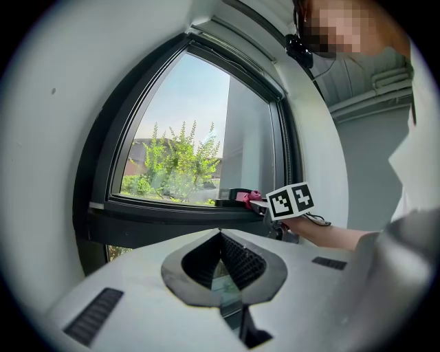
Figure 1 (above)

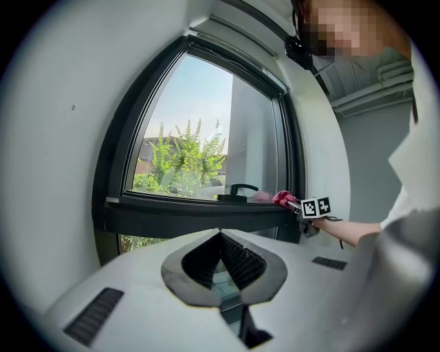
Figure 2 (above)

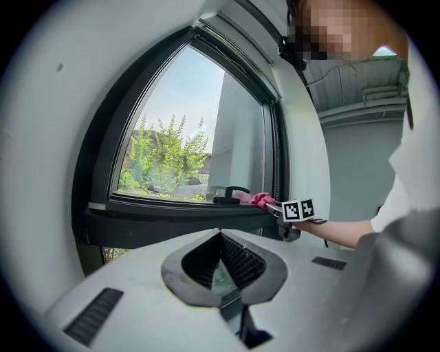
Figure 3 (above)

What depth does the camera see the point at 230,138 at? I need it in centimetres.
48.0cm

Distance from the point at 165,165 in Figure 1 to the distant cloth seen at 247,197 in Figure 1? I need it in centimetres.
28.8cm

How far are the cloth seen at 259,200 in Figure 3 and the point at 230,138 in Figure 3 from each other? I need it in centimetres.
32.4cm

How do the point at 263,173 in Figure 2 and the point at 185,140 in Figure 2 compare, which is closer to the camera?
The point at 185,140 in Figure 2

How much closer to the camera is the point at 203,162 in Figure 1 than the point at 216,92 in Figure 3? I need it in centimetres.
5.7cm

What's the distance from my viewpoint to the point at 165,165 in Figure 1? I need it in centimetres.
29.7cm

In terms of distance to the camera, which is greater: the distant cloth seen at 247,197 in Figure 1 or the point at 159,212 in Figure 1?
The distant cloth seen at 247,197 in Figure 1

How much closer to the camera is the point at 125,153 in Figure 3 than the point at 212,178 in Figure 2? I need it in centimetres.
20.4cm

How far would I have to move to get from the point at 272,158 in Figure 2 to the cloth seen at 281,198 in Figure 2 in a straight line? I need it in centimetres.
26.8cm

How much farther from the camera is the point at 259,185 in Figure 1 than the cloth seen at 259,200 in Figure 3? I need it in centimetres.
9.4cm

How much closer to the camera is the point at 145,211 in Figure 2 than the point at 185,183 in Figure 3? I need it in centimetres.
13.2cm

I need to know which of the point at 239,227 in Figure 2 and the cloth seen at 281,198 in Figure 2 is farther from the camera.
The cloth seen at 281,198 in Figure 2

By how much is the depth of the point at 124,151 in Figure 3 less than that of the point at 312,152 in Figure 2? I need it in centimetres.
24.4cm

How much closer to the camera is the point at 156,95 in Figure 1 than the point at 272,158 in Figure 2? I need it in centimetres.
31.8cm

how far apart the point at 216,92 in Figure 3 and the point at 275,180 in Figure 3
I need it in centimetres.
56.2cm

